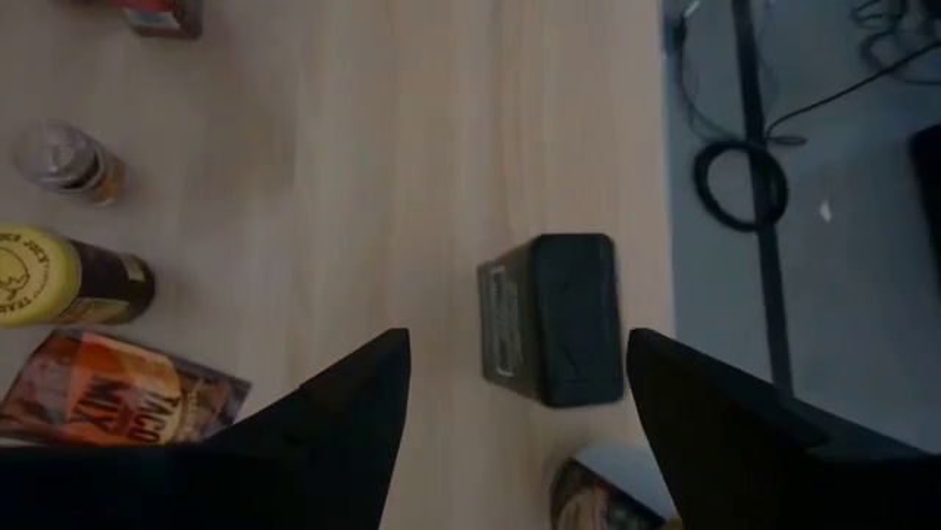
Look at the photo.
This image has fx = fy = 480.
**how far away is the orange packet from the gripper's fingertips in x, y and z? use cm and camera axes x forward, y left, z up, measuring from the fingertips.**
(19.7, 25.2, -6.3)

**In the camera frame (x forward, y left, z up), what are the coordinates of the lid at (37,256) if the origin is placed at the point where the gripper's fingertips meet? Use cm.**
(11.9, 22.2, 2.3)

